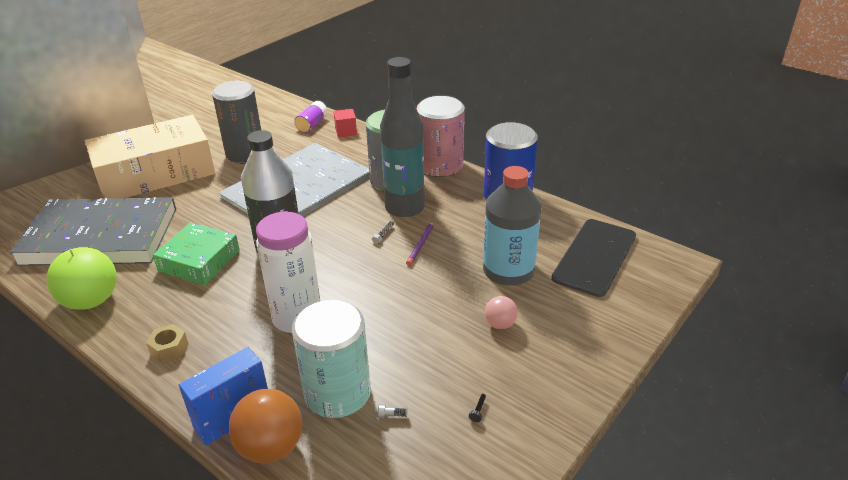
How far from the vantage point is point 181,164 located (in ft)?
3.66

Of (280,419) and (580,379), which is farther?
(580,379)

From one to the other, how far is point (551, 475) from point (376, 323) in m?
0.28

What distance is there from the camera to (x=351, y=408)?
75.2 centimetres

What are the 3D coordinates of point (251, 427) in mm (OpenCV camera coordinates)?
(-164, 179, 674)

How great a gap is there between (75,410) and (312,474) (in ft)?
4.51

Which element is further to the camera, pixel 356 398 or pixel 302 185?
pixel 302 185

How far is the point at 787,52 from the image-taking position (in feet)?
11.00

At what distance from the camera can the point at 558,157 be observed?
2760mm

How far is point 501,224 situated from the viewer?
869 millimetres

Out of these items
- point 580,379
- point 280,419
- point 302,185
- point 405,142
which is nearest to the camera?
point 280,419

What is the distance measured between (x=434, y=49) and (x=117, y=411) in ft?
8.02

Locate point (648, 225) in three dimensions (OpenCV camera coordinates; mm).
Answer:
(762, -49, 2400)

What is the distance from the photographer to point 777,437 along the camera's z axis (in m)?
1.71

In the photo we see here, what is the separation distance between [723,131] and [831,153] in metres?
0.40

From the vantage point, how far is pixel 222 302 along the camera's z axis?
90.7 cm

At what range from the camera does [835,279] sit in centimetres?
216.6
